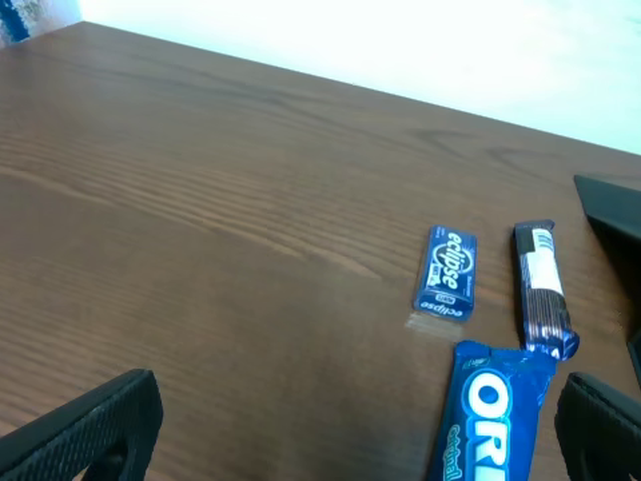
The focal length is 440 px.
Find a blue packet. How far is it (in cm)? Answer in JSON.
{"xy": [502, 376], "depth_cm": 23.4}
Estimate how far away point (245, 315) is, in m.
0.284
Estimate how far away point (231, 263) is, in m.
0.315
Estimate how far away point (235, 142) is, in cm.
43.9
